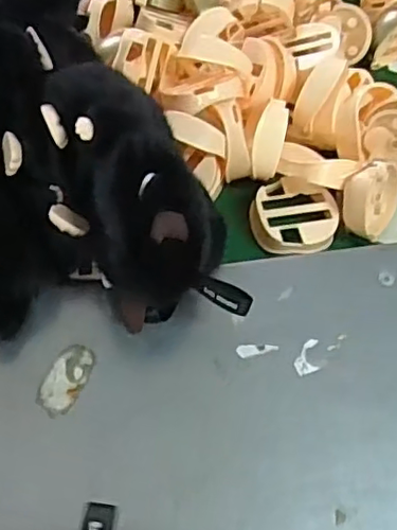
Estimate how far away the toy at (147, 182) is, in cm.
35.7
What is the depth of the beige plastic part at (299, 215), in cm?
42.7
